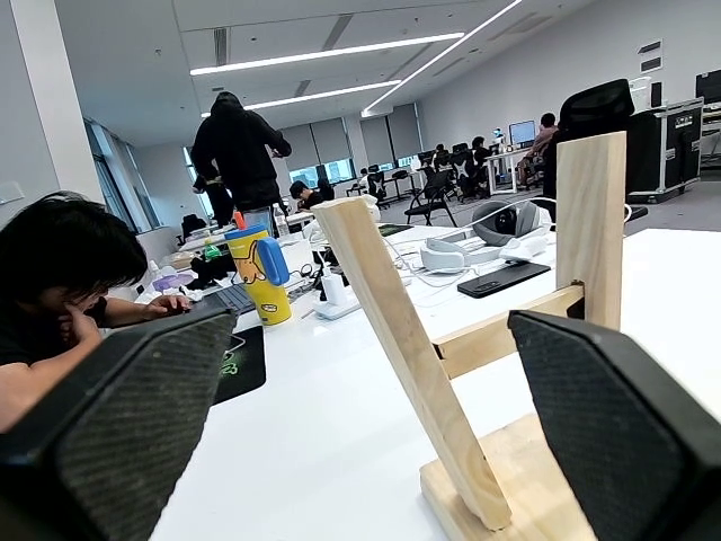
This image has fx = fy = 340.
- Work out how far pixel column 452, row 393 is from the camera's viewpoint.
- About 19.2 centimeters
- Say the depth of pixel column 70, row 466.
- About 4.5 centimeters
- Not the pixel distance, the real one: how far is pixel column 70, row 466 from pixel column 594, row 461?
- About 8.3 centimeters
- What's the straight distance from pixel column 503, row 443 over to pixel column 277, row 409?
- About 27.3 centimeters
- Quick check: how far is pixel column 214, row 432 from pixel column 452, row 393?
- About 34.2 centimeters
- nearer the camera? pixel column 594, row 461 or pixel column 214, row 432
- Pixel column 594, row 461
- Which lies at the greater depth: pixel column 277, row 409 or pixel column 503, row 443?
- Pixel column 277, row 409
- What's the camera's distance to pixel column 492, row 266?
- About 72.0 centimeters
